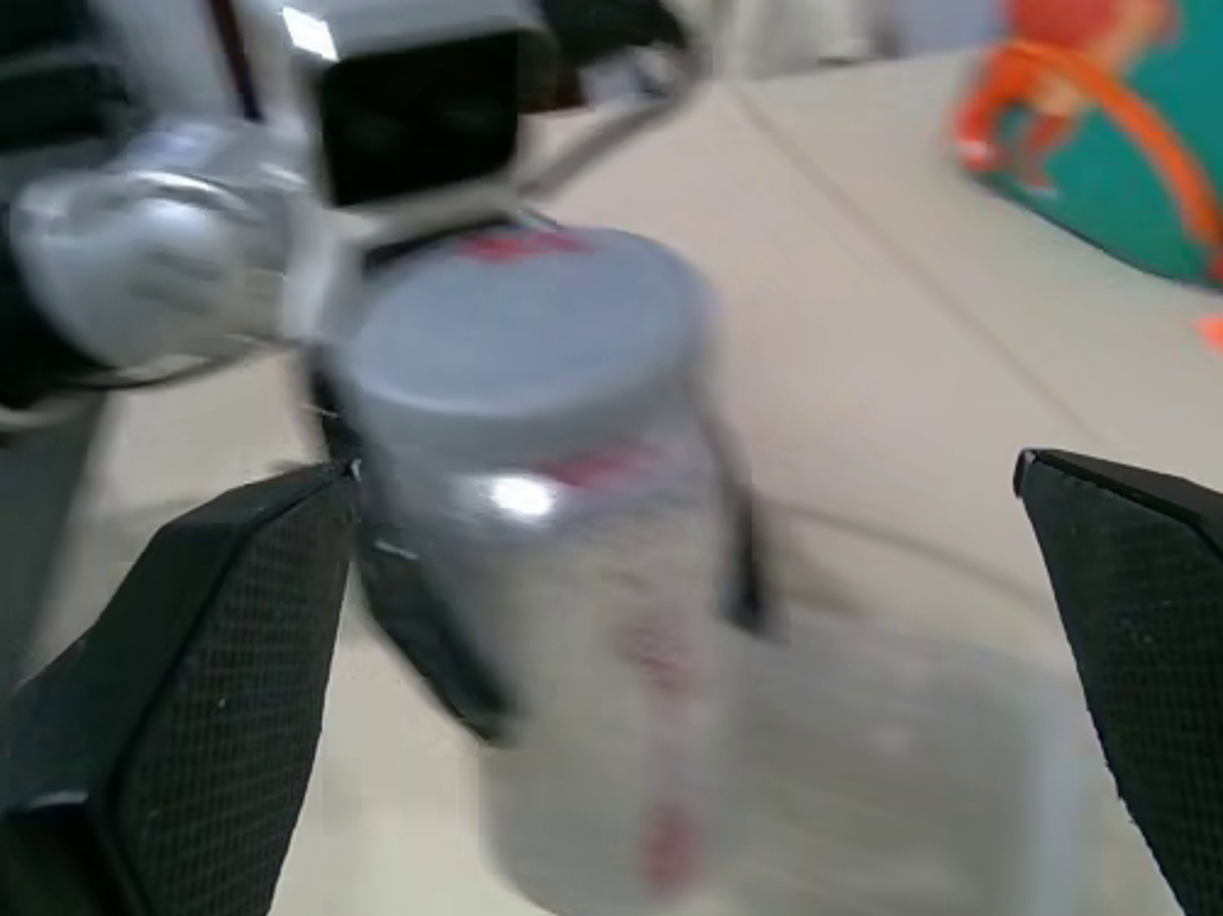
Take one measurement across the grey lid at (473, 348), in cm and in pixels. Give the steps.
Real span: about 5.1 cm
Endpoints: (340, 348), (704, 348)
Span in the image = 704 - 340 = 364 px
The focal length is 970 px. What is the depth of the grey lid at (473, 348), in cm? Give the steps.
Depth = focal length * real span / span in the image = 970 * 5.1 / 364 = 13.6 cm
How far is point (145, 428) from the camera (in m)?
0.431
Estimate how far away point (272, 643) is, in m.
0.077
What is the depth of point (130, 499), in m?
0.396
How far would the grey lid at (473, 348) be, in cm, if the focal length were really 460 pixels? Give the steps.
Depth = focal length * real span / span in the image = 460 * 5.1 / 364 = 6.4 cm
